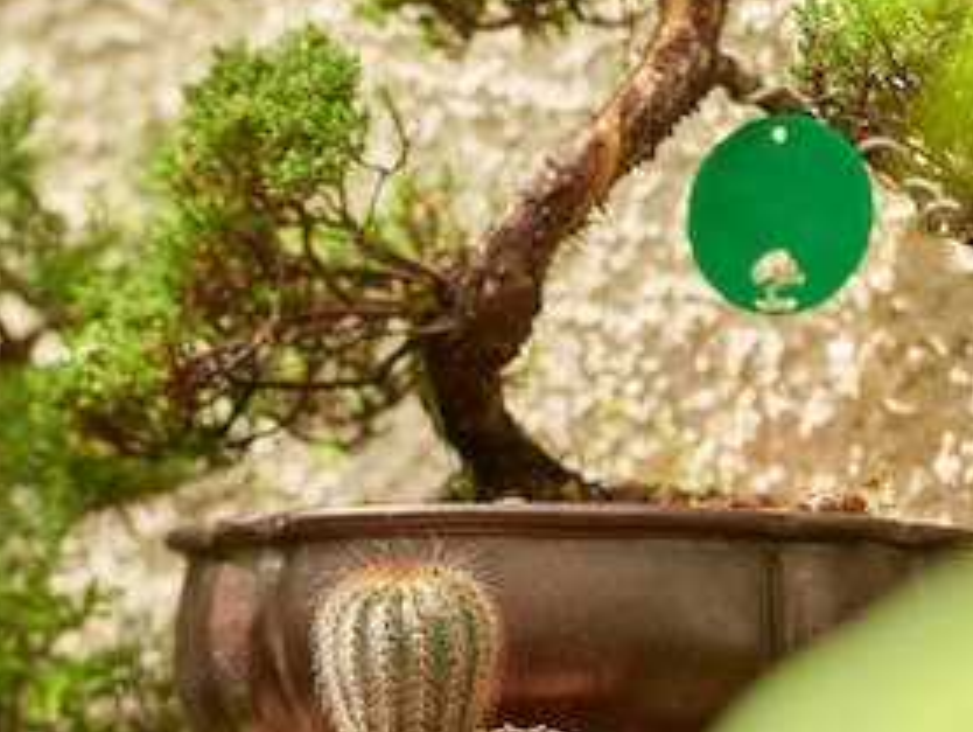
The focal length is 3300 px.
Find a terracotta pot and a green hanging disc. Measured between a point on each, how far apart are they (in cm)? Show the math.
Terracotta pot: pixel (558, 597), depth ≈ 117.7 cm
Green hanging disc: pixel (782, 215), depth ≈ 122.6 cm
Offset in the image plane ≈ 16.7 cm
Depth offset = 122.6 - 117.7 = 4.9 cm
Straight-line distance = √(offset in the image plane² + depth offset²) = √(16.7² + 4.9²) = 17.4 cm
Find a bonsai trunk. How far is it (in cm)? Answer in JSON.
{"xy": [582, 173], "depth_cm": 124.2}
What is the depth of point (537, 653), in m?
1.177
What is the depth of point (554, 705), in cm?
118.2
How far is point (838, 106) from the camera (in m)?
1.198
